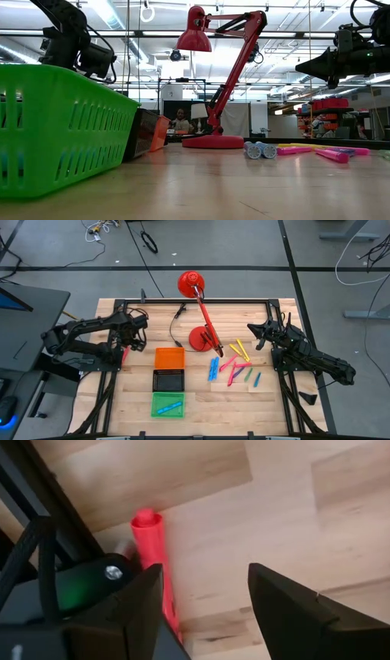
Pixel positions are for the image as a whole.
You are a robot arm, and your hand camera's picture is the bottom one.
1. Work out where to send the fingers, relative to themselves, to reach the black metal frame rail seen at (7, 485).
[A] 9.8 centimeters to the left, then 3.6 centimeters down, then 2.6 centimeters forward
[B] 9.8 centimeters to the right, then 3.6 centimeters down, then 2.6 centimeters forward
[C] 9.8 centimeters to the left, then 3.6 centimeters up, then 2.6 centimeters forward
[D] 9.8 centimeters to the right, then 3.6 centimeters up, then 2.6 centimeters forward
C
